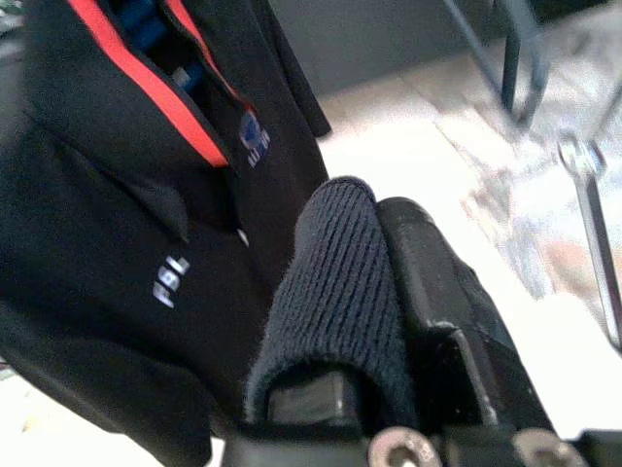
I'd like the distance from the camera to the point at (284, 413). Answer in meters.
roughly 0.070 m
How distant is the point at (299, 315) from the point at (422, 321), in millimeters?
roughly 19 mm
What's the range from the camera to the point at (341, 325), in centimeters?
roughly 6.1 cm
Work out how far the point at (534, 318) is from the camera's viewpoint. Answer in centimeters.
roughly 85.7 cm
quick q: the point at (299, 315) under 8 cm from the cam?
yes
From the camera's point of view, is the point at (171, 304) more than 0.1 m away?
yes
